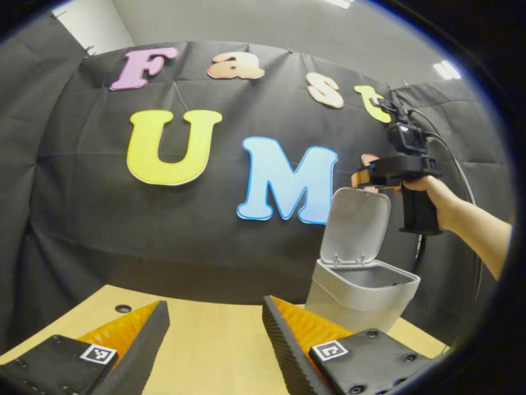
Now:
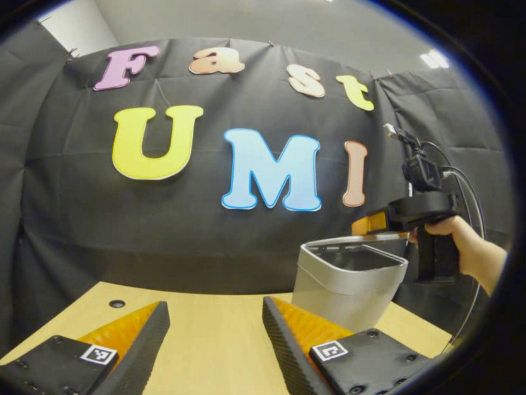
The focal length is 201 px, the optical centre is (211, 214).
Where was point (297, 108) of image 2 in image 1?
[315, 118]
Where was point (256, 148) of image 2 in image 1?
[274, 158]
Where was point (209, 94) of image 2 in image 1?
[228, 100]
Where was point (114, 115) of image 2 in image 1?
[131, 117]
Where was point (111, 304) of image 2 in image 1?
[117, 308]
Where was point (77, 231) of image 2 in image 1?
[86, 232]
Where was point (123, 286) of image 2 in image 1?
[130, 290]
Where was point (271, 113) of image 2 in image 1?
[290, 123]
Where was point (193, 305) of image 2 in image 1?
[200, 312]
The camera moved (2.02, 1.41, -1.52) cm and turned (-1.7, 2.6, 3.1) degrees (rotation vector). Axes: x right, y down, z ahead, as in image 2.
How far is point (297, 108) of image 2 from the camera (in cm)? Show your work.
Match in image 1: (315, 118)
Lens distortion: too large to triangulate
Estimated depth ≈ 75.7 cm
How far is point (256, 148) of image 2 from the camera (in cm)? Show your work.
Match in image 1: (274, 158)
Lens distortion: too large to triangulate
Estimated depth ≈ 73.1 cm
